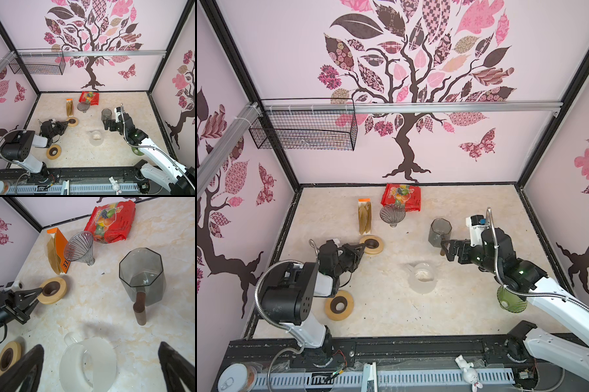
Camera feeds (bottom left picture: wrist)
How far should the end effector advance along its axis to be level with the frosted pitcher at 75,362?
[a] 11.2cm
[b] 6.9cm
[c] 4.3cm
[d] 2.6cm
a
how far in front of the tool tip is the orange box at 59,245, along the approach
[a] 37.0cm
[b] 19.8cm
a
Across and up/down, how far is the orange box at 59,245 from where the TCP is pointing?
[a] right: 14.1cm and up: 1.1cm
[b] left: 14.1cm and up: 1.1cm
b
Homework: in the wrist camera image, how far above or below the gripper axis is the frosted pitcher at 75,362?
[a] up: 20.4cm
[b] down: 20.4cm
b
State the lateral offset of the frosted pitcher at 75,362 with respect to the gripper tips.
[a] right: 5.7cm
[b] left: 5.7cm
b
